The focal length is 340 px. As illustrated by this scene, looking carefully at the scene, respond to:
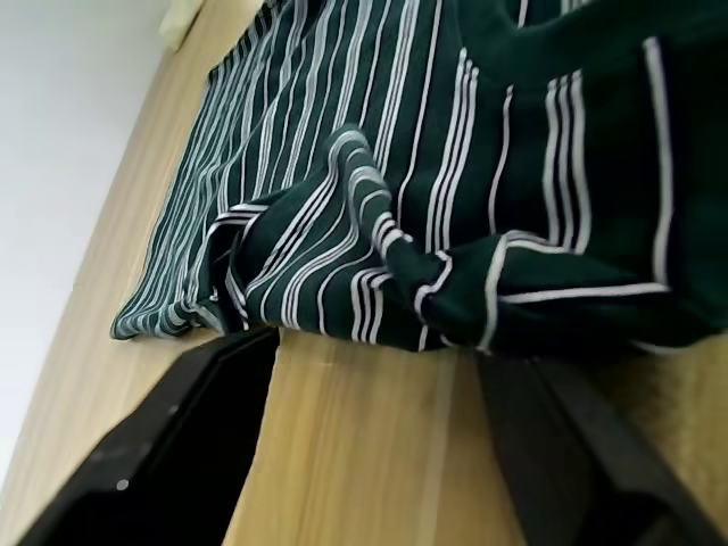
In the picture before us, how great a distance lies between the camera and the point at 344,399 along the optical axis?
0.416 ft

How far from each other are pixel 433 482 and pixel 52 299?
745mm

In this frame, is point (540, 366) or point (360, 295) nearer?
point (540, 366)

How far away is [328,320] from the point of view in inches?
4.17

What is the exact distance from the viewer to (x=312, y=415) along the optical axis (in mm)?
135

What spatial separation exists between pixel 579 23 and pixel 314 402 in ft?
0.47

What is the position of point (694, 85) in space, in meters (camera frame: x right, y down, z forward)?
(0.063, -0.040, 0.065)

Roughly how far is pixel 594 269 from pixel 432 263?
0.03 m

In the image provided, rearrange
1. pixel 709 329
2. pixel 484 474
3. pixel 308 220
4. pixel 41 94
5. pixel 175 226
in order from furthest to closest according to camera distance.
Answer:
pixel 41 94 → pixel 175 226 → pixel 308 220 → pixel 484 474 → pixel 709 329

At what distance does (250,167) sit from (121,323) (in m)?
0.20

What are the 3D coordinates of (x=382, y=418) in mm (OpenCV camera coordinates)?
(5, 41, 114)

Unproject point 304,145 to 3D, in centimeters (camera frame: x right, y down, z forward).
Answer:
(-3.7, -8.6, 19.7)

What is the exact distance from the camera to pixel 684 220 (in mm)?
66

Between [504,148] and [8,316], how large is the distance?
763 mm

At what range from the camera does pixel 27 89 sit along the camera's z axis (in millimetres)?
581

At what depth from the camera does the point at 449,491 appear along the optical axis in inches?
3.69

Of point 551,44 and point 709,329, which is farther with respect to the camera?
point 551,44

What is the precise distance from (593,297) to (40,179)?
0.83 metres

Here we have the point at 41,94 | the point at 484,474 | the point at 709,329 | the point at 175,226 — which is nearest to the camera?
the point at 709,329

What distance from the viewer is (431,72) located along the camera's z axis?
5.05 inches

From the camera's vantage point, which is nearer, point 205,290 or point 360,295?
point 360,295

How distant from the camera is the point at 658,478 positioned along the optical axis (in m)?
0.05

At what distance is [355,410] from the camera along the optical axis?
0.401ft
